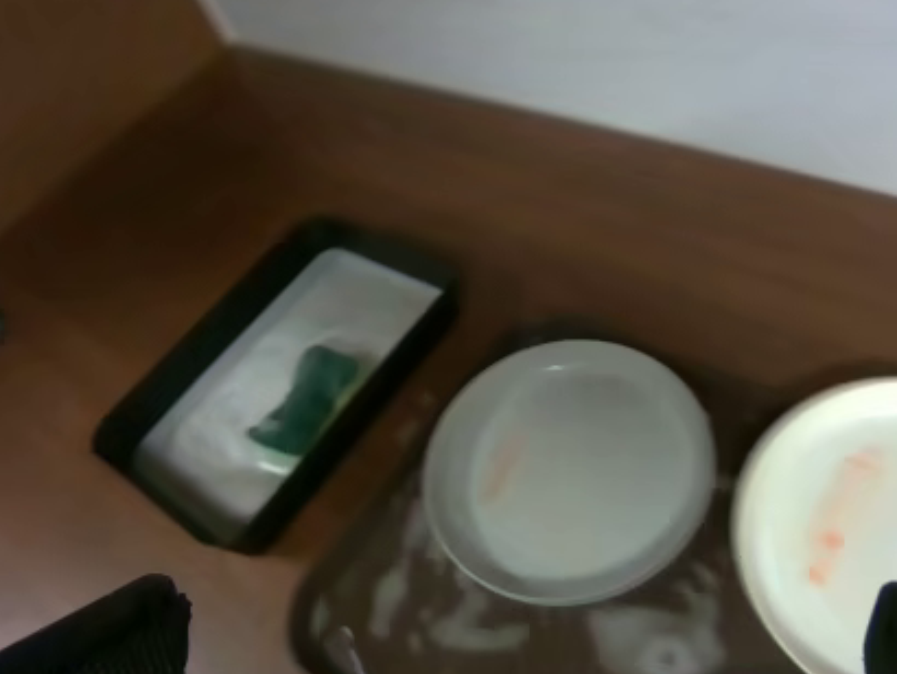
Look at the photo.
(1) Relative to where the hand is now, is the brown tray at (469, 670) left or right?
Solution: Left
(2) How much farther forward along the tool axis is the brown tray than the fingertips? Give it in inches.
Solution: Approx. 9.0 in
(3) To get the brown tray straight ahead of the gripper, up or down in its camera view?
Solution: Down
